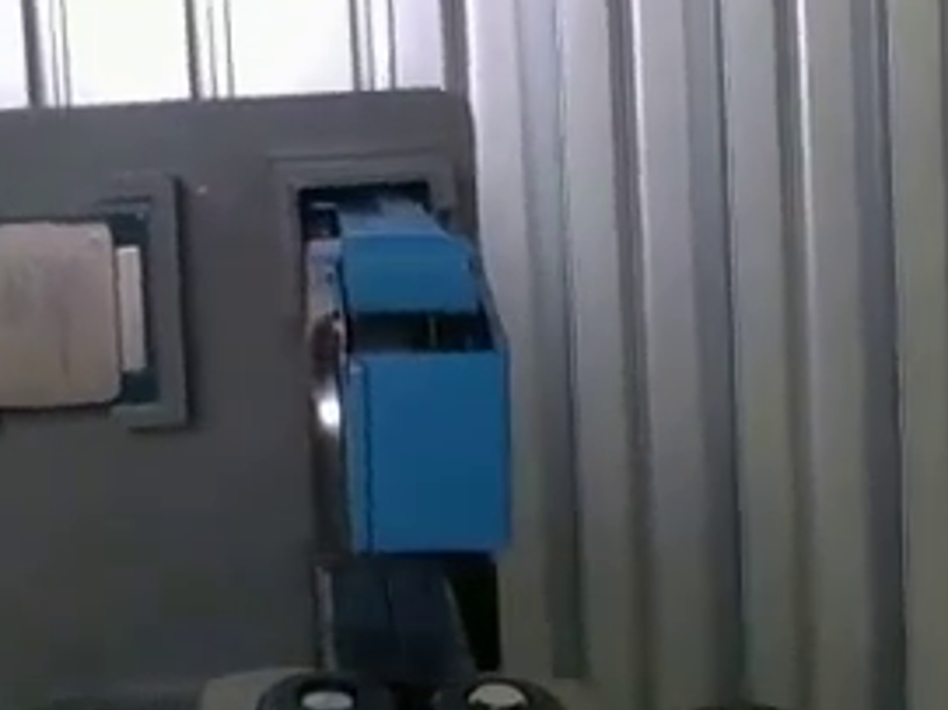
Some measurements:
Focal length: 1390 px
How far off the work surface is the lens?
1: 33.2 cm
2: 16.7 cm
1
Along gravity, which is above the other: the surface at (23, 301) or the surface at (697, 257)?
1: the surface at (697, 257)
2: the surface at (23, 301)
2
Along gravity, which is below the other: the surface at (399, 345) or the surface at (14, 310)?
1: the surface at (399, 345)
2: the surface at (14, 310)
2
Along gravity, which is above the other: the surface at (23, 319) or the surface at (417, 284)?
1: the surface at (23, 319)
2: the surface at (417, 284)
2
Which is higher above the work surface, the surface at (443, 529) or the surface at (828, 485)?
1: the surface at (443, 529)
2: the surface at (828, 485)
1
